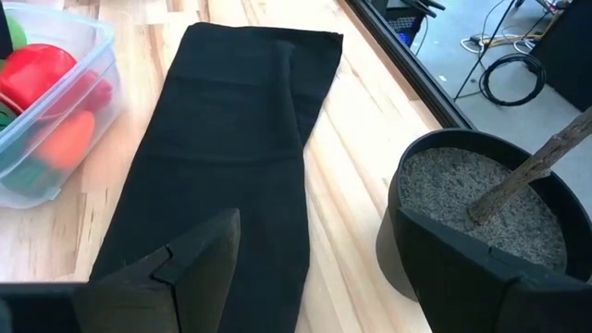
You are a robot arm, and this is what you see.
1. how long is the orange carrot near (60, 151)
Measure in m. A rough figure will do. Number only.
0.06
